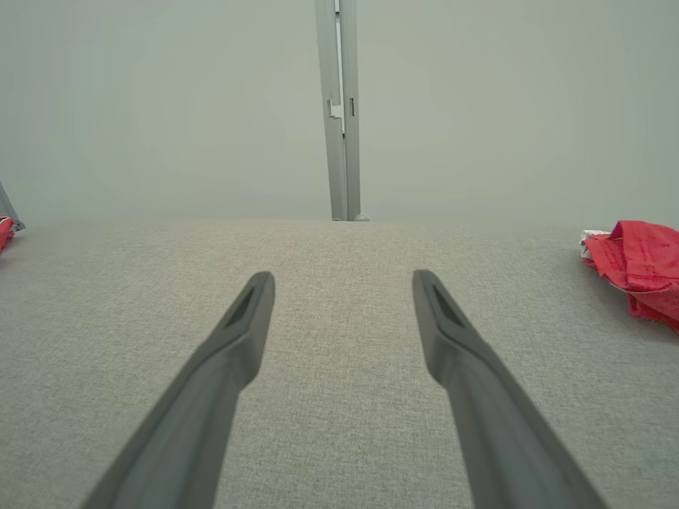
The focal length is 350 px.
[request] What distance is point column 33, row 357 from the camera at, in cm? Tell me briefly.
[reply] Relative to the camera, point column 33, row 357 sits at a depth of 28.4 centimetres.
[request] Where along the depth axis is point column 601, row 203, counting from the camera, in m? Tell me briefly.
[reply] Point column 601, row 203 has a depth from the camera of 0.730 metres.
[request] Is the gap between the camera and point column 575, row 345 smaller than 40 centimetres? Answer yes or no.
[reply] yes
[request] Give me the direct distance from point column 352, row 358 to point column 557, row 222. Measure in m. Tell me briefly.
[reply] The Euclidean distance from point column 352, row 358 to point column 557, row 222 measures 0.700 metres.
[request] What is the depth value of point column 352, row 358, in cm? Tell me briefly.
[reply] Point column 352, row 358 appears at a camera distance of 26.5 centimetres.
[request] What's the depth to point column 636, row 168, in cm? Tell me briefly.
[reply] The distance from the camera to point column 636, row 168 is 68.5 centimetres.
